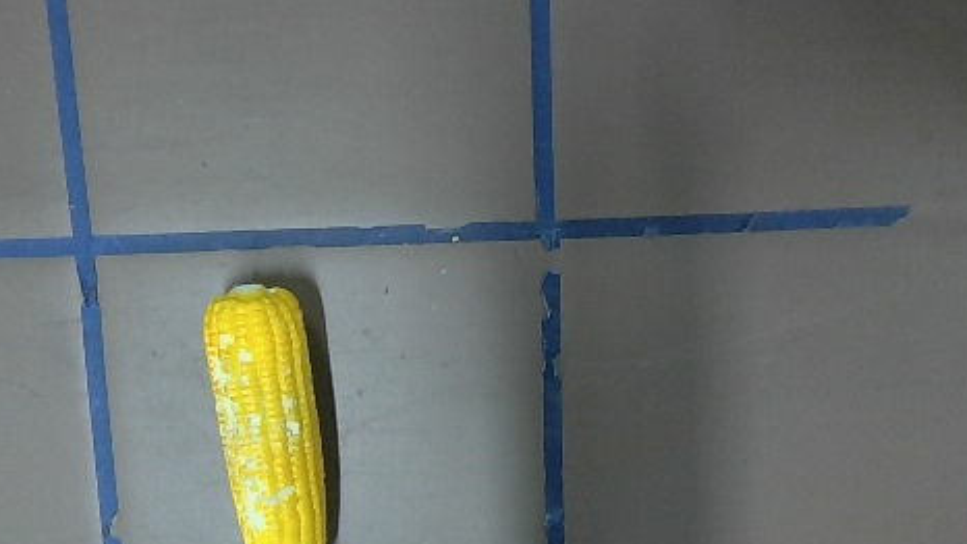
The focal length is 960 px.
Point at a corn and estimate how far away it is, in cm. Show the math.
Location: (258, 362)
Opposite edges: (226, 466), (321, 451)
Span in pixels = sqrt((321 - 226)^2 + (466 - 451)^2) = 96 px
Actual span: about 4.7 cm
Distance = focal length * actual span / span in pixels = 960 * 4.7 / 96 = 47.0 cm
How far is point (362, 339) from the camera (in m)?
0.506
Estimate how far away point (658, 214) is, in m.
0.494
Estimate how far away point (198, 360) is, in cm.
50.8
